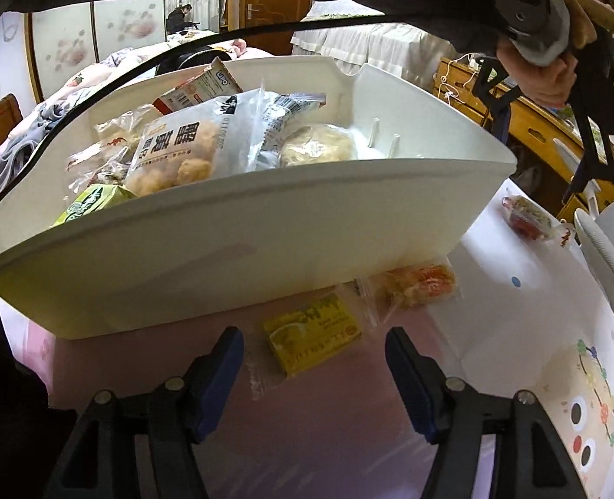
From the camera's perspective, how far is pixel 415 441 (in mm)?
99

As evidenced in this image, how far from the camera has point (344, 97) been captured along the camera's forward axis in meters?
0.286

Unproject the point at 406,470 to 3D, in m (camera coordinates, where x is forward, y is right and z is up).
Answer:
(0.089, 0.048, -0.108)

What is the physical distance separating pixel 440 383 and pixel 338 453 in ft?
0.212

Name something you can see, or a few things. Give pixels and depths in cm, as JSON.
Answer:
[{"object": "yellow snack packet", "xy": [313, 332], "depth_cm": 12.2}, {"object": "white bin", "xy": [226, 249], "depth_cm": 9.5}, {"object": "orange wrapped snack", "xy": [417, 284], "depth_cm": 13.9}]

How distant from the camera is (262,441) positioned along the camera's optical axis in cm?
9.9

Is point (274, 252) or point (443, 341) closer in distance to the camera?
point (274, 252)

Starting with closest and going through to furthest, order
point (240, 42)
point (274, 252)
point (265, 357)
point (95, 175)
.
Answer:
point (274, 252) → point (265, 357) → point (95, 175) → point (240, 42)

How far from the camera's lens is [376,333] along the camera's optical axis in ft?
0.455

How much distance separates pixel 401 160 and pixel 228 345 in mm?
94

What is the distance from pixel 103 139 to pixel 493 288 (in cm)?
38.1

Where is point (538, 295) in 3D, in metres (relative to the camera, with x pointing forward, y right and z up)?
(0.159, 0.196, -0.037)

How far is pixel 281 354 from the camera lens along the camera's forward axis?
0.114 m

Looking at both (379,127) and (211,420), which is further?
(379,127)

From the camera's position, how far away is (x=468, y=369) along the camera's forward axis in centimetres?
12.3

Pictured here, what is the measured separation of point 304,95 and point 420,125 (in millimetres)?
112

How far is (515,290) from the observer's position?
16.2 centimetres

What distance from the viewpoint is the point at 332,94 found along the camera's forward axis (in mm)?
284
